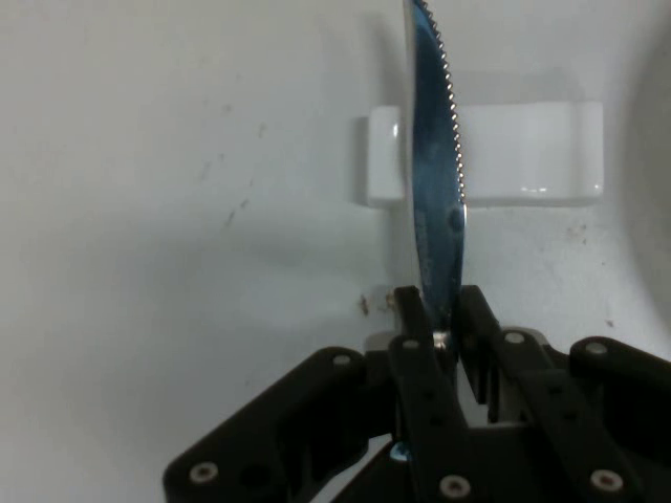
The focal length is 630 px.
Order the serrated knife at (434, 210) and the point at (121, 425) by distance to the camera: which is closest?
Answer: The serrated knife at (434, 210).
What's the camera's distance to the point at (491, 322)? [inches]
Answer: 6.5 in.
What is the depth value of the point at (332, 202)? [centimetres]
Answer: 22.1 cm.
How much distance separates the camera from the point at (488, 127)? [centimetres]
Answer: 19.9 cm.
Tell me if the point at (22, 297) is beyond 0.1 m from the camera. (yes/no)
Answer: Yes.
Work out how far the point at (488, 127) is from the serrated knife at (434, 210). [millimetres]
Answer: 36 mm.
